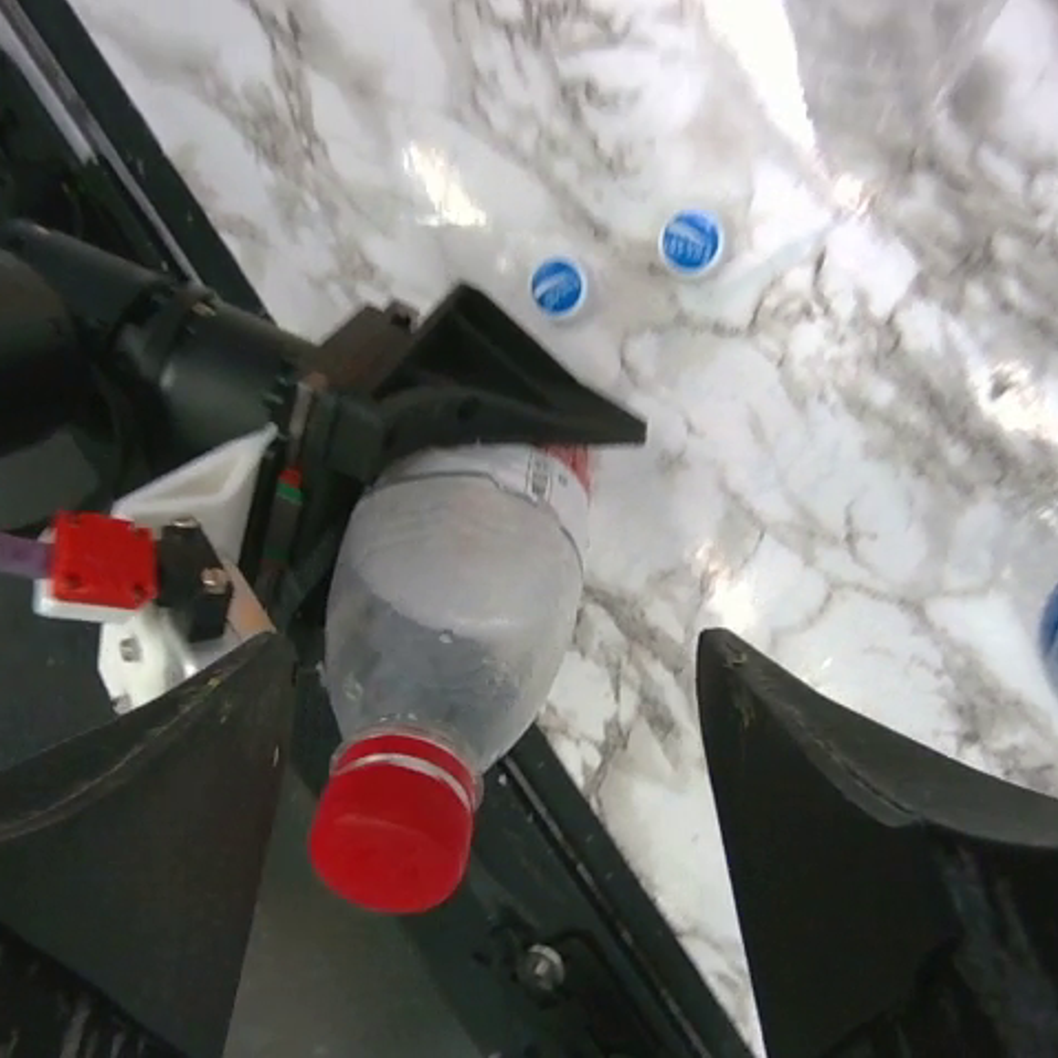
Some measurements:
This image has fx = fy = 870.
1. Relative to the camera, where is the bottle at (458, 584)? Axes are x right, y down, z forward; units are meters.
(-0.017, 0.012, 0.207)
